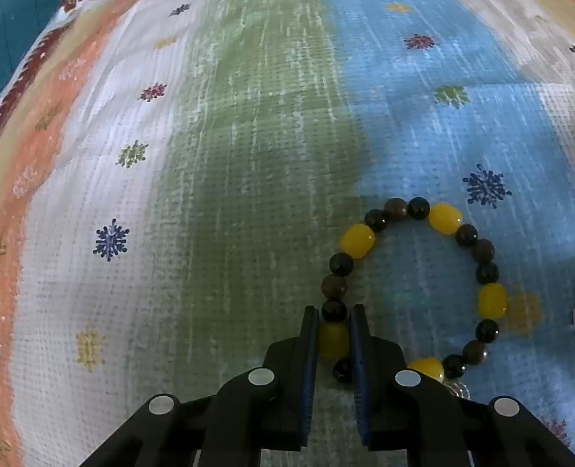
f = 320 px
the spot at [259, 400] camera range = 68 mm.
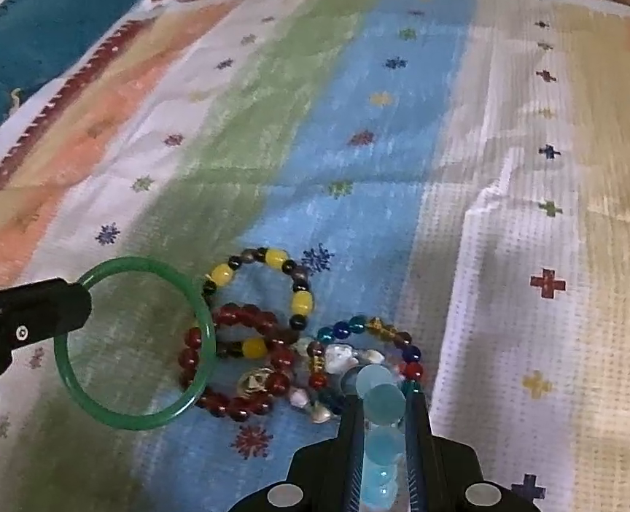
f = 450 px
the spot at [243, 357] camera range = 250 mm.
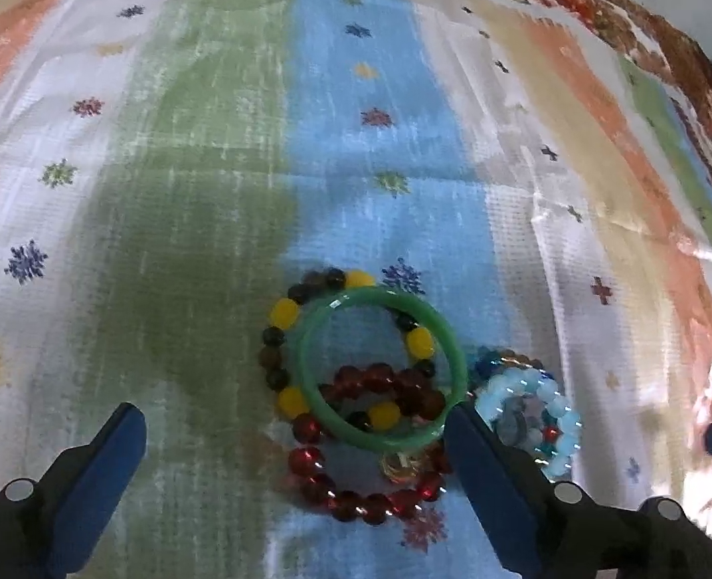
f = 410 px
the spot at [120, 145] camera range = 192 mm.
